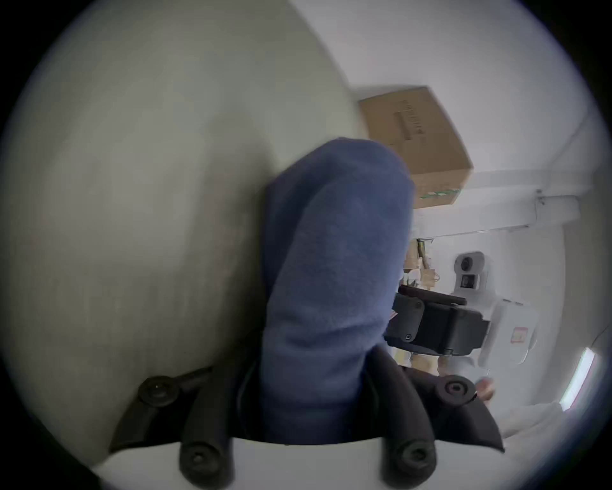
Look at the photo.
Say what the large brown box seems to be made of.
The large brown box seems to be made of cardboard.
which one is more distant the spot at (441, 255) or the spot at (439, 215)
spot at (441, 255)
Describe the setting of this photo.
It looks like an indoor room with pale walls, a bright light, and a pale surface filling the left side of the view.
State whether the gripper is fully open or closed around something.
The gripper is closed around a piece of blue fabric.
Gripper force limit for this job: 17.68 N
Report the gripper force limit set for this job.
The gripper force limit for this job is 17.68 N.
What's the depth to the brown cardboard box @ (417, 138) (m)? Leave out the unit.
0.7
If I'm looking through this camera, how far away is the spot at (396, 148) (m)? Leave out the unit.
0.7
The spot at (443, 211) — depth (m)? Leave out the unit.
1.9
